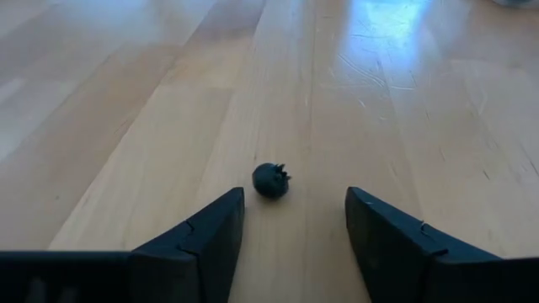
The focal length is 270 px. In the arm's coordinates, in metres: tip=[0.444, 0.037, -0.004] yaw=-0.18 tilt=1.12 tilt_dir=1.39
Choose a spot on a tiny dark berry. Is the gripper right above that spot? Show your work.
Tiny dark berry: at (271, 180)
Where the gripper would land: (296, 202)
Error right in the image ~ -0.010 m
Error up in the image ~ 0.005 m
Image right, in the arm's axes = (cos(yaw), sin(yaw)) = (cos(-0.18), sin(-0.18)) = (0.984, -0.179)
Image up, in the arm's axes = (-sin(yaw), cos(yaw)) = (0.179, 0.984)
Move = error right * image right + error up * image up = -0.010 * (0.984, -0.179) + 0.005 * (0.179, 0.984) = (-0.009, 0.007) m
Target = tip + move = (0.444, 0.037) + (-0.009, 0.007) = (0.435, 0.044) m
Length of the move = sqrt((-0.009)**2 + 0.007**2) = 0.011 m
Lined up (within 0.02 m)? 0.011 < 0.02, so yes
